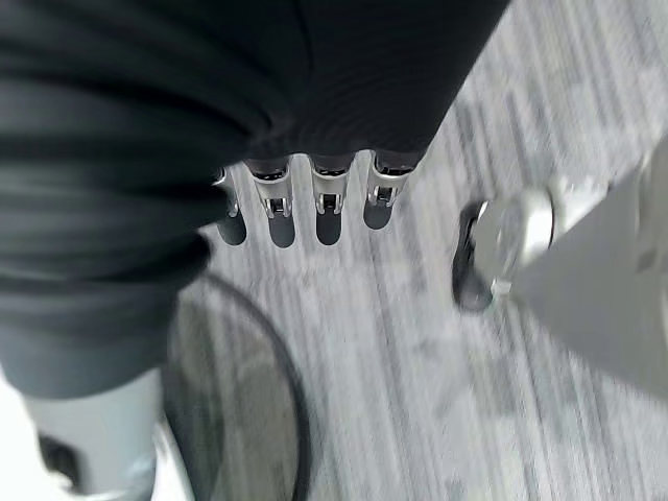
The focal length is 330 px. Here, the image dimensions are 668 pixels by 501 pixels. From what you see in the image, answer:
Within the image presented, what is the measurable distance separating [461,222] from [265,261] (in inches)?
14.17

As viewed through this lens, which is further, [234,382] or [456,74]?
[234,382]

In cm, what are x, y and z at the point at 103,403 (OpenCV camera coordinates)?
(-6.0, 3.8, 9.3)

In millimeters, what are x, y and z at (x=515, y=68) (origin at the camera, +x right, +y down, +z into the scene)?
(371, -374, 624)

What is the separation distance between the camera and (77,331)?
0.07 metres

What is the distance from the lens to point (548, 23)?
0.63 meters

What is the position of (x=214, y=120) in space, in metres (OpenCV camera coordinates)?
(-0.015, -0.022, 0.049)

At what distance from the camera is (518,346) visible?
0.58 meters

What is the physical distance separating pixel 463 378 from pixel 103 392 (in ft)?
2.00

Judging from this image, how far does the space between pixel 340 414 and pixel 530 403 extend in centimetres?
33.5

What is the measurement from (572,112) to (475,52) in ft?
2.47

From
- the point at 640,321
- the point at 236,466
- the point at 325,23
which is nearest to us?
the point at 325,23

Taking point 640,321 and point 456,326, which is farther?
point 456,326

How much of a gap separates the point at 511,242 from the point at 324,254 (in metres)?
0.32

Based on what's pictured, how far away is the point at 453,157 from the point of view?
0.61 metres

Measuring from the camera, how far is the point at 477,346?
1.925ft

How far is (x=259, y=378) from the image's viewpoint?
57.6 cm

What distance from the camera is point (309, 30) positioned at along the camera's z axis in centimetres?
4.4

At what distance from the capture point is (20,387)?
7.8cm

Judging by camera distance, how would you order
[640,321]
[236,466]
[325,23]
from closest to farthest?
1. [325,23]
2. [640,321]
3. [236,466]

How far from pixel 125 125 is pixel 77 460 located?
0.411 ft

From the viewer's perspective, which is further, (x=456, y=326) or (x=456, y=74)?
(x=456, y=326)

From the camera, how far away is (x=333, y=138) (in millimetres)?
70
